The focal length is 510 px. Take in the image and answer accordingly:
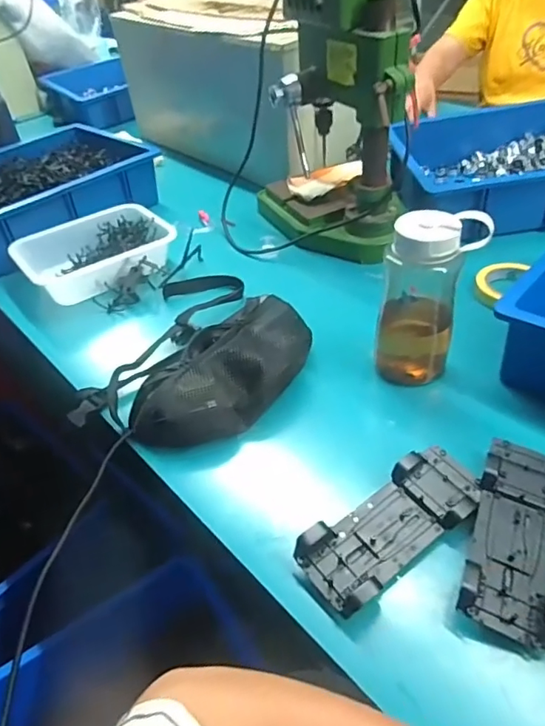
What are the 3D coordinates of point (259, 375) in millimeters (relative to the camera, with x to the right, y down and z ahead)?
(-16, 14, 593)

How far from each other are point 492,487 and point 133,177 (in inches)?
33.65

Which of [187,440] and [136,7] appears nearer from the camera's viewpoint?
[187,440]

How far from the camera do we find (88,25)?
1986 mm

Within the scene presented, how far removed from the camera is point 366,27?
684mm

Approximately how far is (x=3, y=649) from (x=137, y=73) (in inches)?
51.48

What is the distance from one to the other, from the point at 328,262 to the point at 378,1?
366mm

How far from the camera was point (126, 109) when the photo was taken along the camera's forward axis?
140.0cm

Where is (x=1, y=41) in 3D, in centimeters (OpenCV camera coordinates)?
(-74.7, -88.4, 141.2)

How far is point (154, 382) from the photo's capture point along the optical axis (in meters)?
0.591

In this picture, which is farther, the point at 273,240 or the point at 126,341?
the point at 273,240

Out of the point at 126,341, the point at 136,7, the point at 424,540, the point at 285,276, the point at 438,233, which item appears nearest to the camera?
the point at 424,540

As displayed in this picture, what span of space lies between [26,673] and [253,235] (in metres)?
0.880

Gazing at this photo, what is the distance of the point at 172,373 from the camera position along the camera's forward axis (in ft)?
1.954

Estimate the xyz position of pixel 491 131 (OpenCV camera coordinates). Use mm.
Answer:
(433, -457, 1019)

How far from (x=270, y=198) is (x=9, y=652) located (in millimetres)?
1060

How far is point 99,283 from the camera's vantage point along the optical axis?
2.700 feet

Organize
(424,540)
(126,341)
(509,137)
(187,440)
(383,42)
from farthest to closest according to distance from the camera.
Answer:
(509,137), (126,341), (383,42), (187,440), (424,540)

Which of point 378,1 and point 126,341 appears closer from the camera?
point 378,1

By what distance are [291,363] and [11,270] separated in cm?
58.7

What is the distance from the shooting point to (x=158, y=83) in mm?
1217

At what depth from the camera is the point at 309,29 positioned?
0.775 meters

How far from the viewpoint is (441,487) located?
0.503 m
